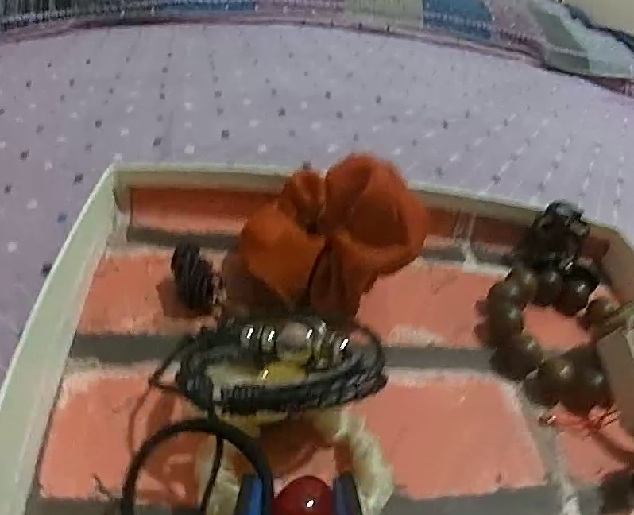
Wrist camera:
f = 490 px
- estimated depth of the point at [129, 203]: 261 millimetres
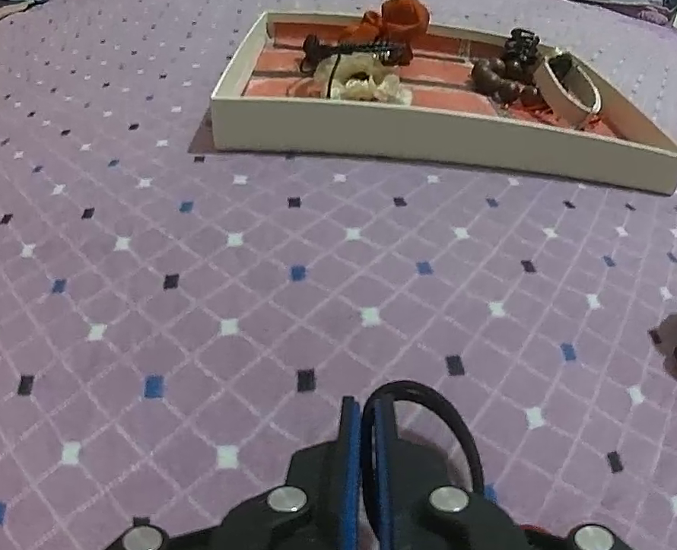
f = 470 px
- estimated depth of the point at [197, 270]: 193 millimetres
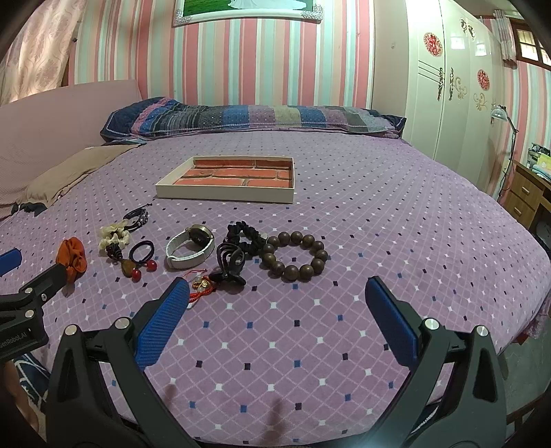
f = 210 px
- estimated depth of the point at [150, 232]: 349 millimetres
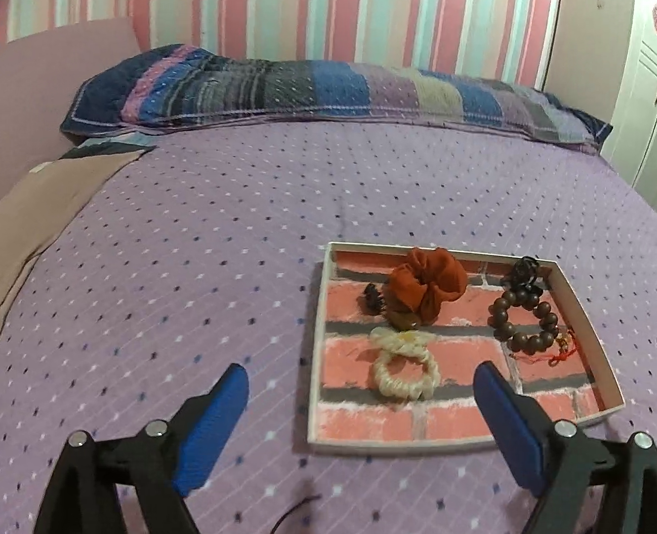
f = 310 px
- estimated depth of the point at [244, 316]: 336 millimetres
